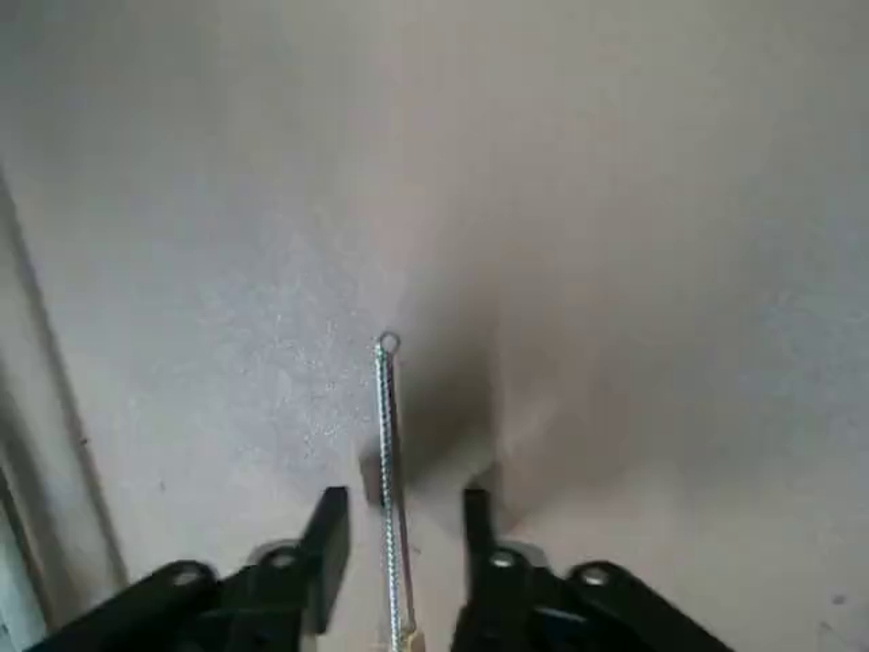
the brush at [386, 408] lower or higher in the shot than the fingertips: higher
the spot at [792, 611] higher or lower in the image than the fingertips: lower
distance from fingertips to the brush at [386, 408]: 1.3 in
